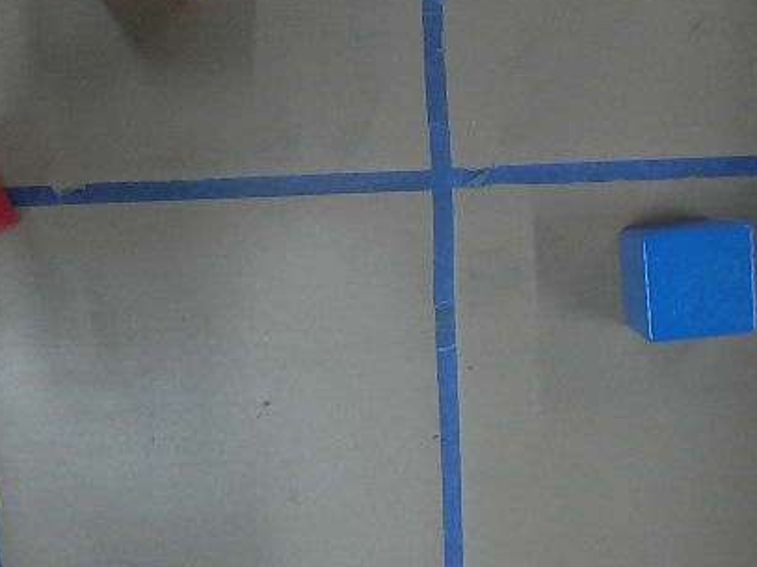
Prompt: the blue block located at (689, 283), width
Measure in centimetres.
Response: Around 5.9 centimetres, I'd say.

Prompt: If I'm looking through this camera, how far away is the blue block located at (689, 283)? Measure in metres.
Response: 0.383 metres from the camera.

